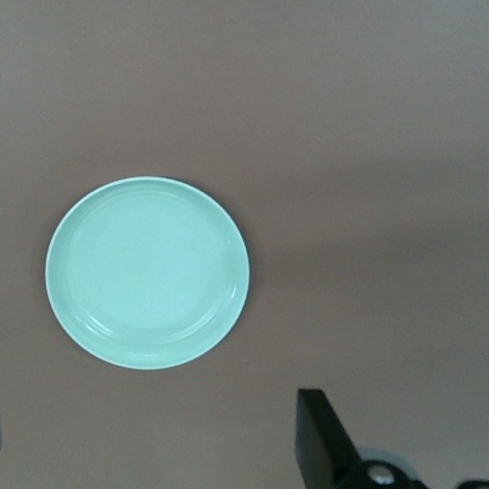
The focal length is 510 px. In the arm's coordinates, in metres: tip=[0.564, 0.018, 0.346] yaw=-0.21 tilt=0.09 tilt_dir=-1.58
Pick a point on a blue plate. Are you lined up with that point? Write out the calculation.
Blue plate: pixel (146, 264)
Where the gripper would land: (164, 204)
Offset right in the picture ≈ -0.020 m
Offset up in the picture ≈ -0.061 m
Picture right, in the arm's axes = (cos(yaw), sin(yaw)) = (cos(-0.21), sin(-0.21)) = (0.978, -0.208)
Picture up, in the arm's axes = (-sin(yaw), cos(yaw)) = (0.208, 0.978)
Move = offset right × picture right + offset up × picture up = -0.020 × (0.978, -0.208) + (-0.061) × (0.208, 0.978) = (-0.032, -0.055) m
Goal = tip + move = (0.564, 0.018) + (-0.032, -0.055) = (0.532, -0.037) m
Distance to move = √((-0.032)² + (-0.055)²) = 0.064 m
Lined up (within 0.02 m)? 0.064 ≥ 0.02, so no
